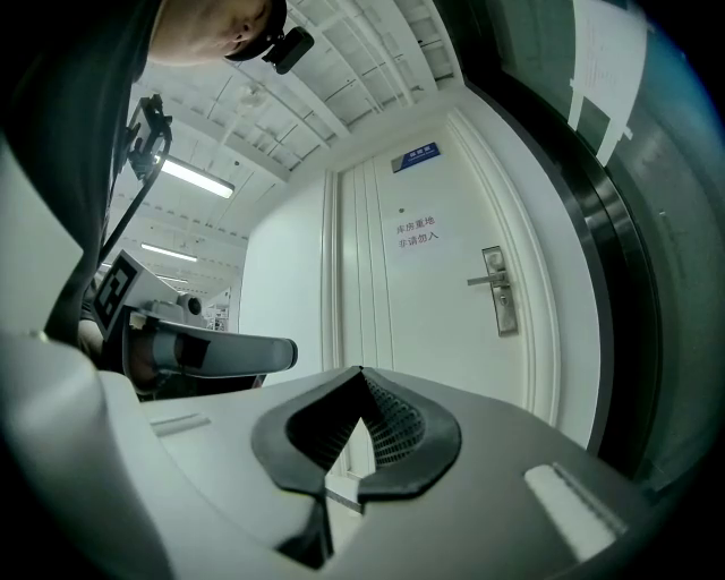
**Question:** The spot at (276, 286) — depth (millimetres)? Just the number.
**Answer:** 1267

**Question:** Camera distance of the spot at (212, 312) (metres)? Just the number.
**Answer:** 3.724

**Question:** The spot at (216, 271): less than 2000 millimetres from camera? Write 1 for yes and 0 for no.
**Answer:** 0

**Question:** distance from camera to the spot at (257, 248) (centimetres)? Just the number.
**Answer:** 166.9

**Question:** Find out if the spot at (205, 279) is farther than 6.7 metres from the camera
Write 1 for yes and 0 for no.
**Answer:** 0

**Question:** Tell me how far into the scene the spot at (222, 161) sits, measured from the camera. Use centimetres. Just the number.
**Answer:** 133.7

